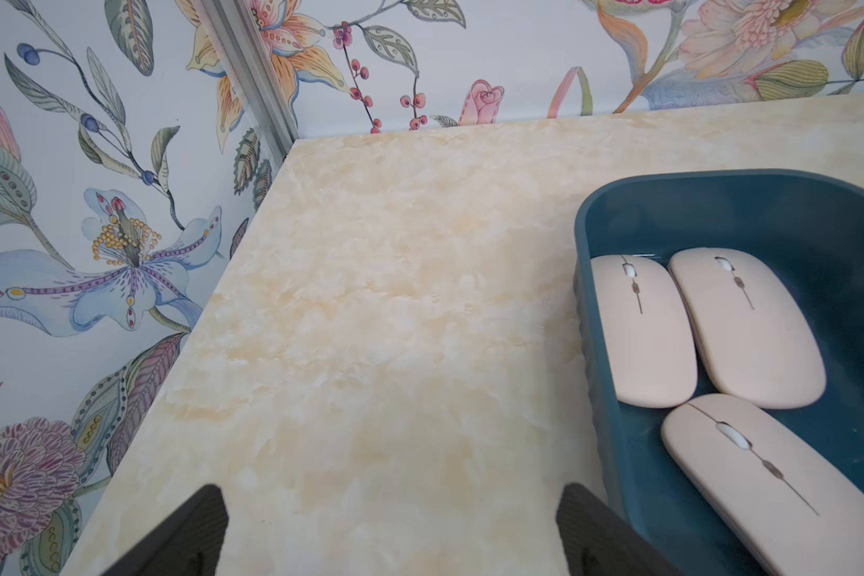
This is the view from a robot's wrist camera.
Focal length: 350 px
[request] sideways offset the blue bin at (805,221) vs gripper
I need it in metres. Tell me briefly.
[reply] From here, 0.262 m right.
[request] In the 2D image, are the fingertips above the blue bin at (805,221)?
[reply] No.
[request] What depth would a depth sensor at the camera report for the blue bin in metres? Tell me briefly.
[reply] 0.224 m, roughly.
